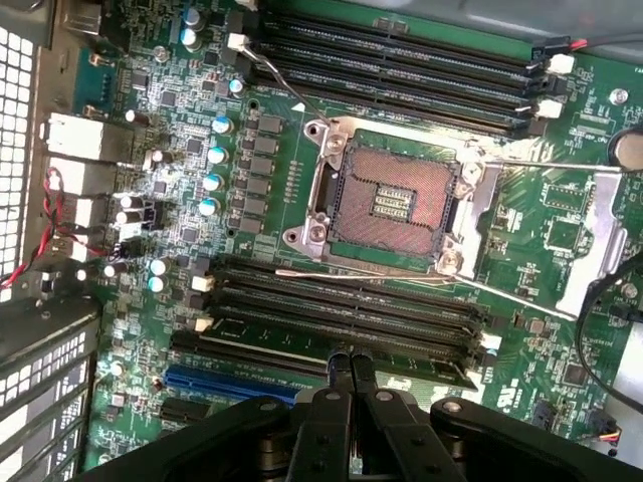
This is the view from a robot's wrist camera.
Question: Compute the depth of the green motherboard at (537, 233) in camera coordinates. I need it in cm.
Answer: about 20.6 cm

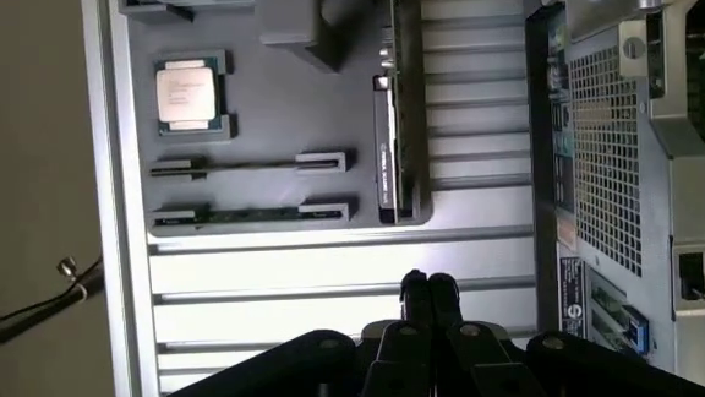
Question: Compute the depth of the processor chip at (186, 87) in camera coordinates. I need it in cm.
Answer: about 34.3 cm

